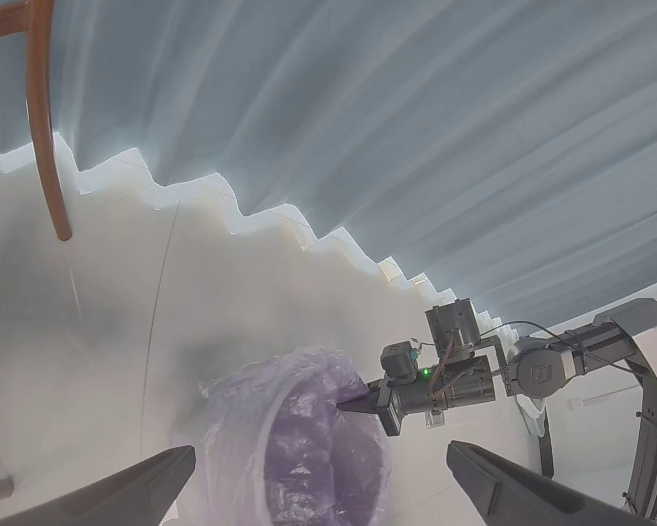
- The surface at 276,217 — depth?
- 0.739 meters
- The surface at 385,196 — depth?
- 0.751 meters
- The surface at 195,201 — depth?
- 0.594 meters
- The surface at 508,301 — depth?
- 1.205 meters
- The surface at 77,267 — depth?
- 0.365 meters
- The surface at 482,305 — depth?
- 1.239 meters
